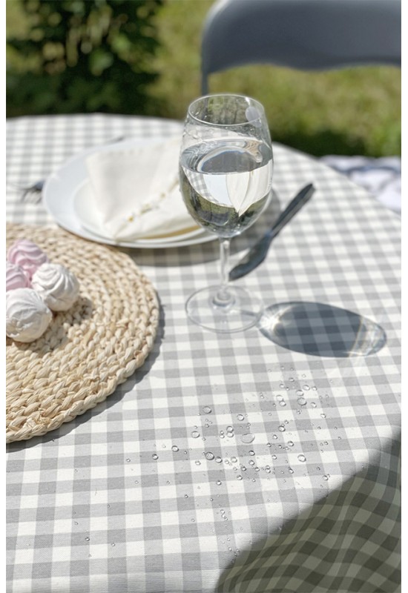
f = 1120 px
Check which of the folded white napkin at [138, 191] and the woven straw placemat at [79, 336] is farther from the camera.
The folded white napkin
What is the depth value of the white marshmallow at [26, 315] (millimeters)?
935 millimeters
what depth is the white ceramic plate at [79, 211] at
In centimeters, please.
112.3 centimeters
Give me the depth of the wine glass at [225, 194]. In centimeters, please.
92.2 centimeters
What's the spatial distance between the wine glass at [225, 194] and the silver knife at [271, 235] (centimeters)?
19.4 centimeters
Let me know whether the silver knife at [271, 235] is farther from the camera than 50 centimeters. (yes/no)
Yes
